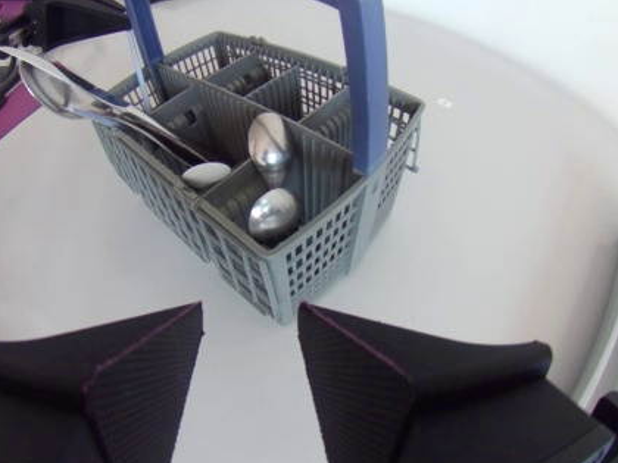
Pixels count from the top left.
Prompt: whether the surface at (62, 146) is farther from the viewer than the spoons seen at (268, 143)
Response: Yes.

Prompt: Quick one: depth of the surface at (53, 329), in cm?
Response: 23.2 centimeters.

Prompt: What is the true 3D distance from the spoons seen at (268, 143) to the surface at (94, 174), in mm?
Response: 281 millimeters.

